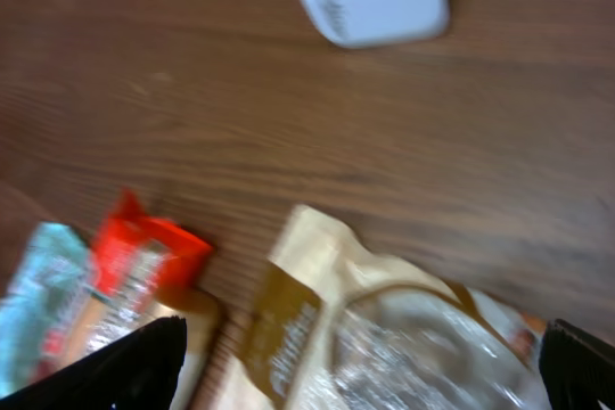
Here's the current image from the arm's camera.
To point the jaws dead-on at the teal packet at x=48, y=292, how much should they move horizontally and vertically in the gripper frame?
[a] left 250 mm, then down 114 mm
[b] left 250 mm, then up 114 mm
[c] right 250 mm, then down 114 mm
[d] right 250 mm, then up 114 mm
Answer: [a] left 250 mm, then down 114 mm
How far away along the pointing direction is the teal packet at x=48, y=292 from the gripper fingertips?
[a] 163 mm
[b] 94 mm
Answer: [a] 163 mm
